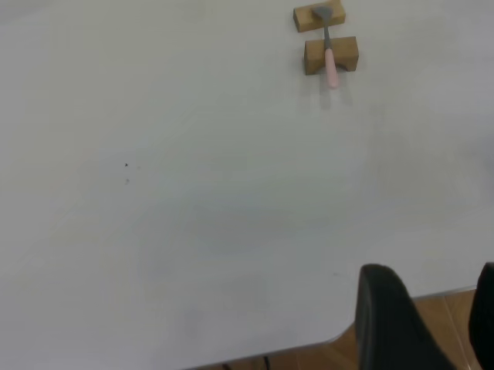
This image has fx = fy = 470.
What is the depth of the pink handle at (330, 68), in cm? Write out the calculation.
True span ≈ 4.8 cm
Edge pixels: (327, 49), (334, 88)
Apparent span = sqrt((334 - 327)^2 + (88 - 49)^2) = 40 px
Depth = focal length * true span / apparent span = 470 * 4.8 / 40 = 56.4 cm
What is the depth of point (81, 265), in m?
0.49
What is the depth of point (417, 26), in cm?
60.6
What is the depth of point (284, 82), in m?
0.58
